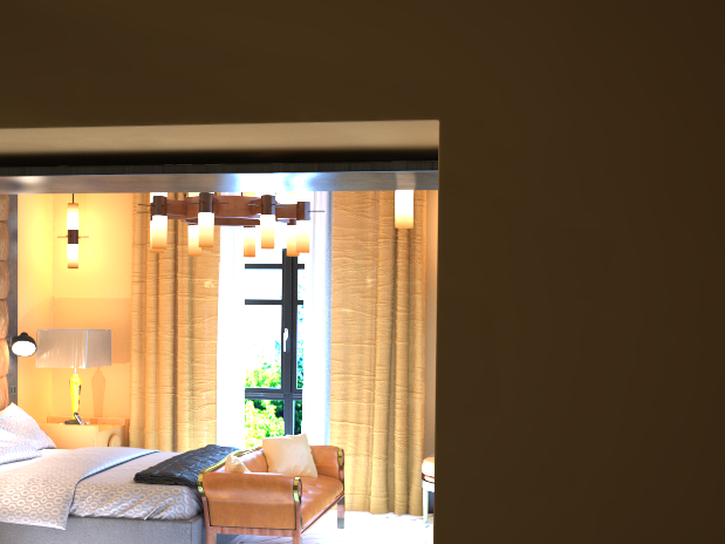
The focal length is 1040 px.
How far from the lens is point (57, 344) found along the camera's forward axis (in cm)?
804

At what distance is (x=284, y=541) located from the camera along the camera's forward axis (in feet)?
23.0

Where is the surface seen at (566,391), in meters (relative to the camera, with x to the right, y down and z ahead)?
(0.67, 0.39, 3.39)

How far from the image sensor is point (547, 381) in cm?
340

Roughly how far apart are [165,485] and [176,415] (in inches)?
93.1

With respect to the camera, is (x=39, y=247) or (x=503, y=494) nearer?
(x=503, y=494)

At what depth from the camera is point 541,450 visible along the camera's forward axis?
3393 mm

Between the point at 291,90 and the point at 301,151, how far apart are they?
24.1 inches

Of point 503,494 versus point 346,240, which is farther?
point 346,240

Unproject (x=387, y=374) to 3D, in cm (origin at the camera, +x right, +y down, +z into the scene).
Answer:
(19, 80, 810)

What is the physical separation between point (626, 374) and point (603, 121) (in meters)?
0.82

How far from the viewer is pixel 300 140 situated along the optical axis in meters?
3.91

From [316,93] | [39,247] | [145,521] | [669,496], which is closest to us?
[669,496]

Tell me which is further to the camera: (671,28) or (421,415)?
(421,415)

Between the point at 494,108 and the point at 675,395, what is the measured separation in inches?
43.4

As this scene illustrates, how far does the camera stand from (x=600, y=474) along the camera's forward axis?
336 cm

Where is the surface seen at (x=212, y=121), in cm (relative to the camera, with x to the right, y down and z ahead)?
(-52, -52, 362)

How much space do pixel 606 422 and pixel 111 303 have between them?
609 cm

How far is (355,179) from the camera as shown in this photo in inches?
170

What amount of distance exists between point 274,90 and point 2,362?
4.96 metres

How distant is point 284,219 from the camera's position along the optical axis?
684 cm

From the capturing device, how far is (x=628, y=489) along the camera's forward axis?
3341 mm

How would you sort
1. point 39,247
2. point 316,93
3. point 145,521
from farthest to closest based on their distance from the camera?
point 39,247 > point 145,521 > point 316,93
